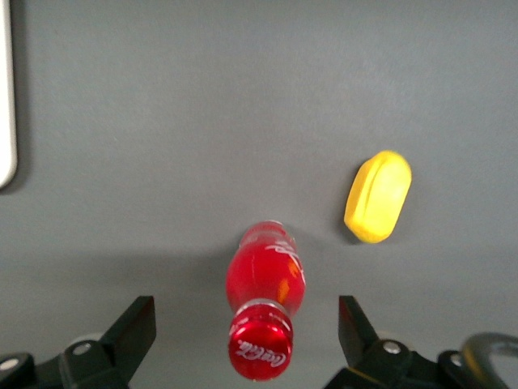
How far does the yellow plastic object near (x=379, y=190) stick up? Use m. Approx. 0.037 metres.
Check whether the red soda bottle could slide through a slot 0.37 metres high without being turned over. Yes.
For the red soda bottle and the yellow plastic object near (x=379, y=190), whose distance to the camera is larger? The yellow plastic object.
